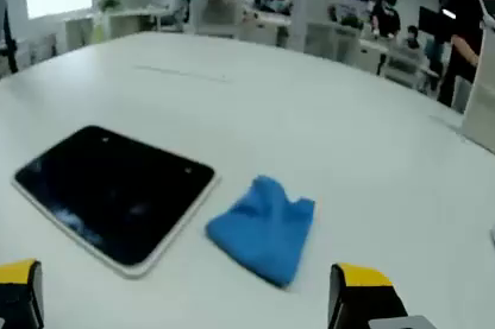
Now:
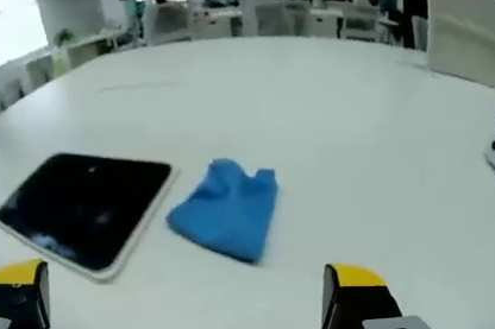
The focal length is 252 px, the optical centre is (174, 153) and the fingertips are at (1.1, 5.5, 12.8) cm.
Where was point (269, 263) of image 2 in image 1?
[297, 290]
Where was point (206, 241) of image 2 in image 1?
[242, 258]
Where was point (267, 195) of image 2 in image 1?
[304, 223]
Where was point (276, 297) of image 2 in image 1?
[295, 324]
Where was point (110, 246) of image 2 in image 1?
[142, 242]
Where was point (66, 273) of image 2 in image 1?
[90, 262]
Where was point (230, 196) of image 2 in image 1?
[271, 218]
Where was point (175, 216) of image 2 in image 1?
[214, 226]
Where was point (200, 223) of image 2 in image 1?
[238, 239]
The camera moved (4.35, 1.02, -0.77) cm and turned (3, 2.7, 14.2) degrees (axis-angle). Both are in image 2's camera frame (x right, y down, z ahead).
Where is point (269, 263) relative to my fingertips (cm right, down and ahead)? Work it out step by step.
Match in image 1: (297, 290)
Lens distortion: too large to triangulate
Depth ~ 17.8 cm
Right of the camera ~ 7.6 cm
Down from the camera ~ 8.8 cm
From the fingertips = (right, down, depth) - fingertips = (7.6, 8.8, 17.8) - (1.1, 5.5, 12.8) = (6.5, 3.3, 5.0) cm
Would closing now pinch that exact spot? no
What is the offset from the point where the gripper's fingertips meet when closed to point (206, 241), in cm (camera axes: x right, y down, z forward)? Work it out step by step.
Match in image 1: (242, 258)
Lens distortion: too large to triangulate
Depth ~ 20.1 cm
Right of the camera ~ 2.7 cm
Down from the camera ~ 7.4 cm
From the fingertips = (right, down, depth) - fingertips = (2.7, 7.4, 20.1) - (1.1, 5.5, 12.8) = (1.6, 1.9, 7.3) cm
Would closing now pinch that exact spot? no
